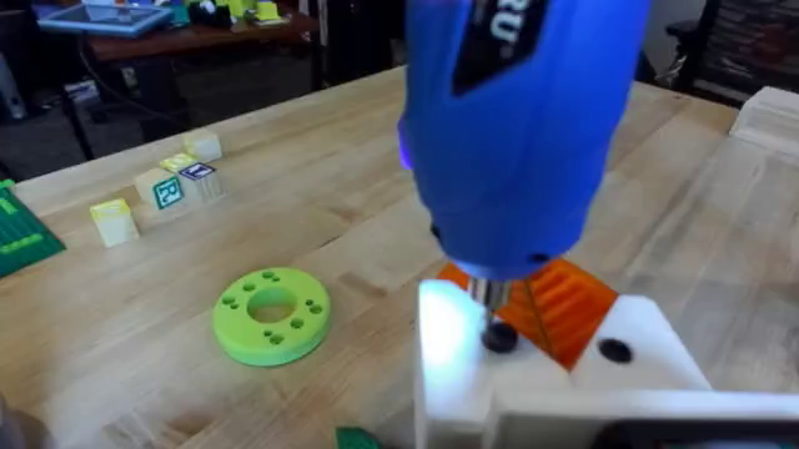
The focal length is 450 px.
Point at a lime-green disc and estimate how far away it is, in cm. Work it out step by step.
Location: (262, 343)
Opposite edges: (214, 317), (328, 317)
Apparent size = 328 - 214 = 114 px
Physical size ~ 8.8 cm
Depth = focal length * physical size / apparent size = 450 * 8.8 / 114 = 34.7 cm
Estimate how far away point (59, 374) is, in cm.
32.6
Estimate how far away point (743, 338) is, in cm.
38.3
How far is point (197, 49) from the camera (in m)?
1.360
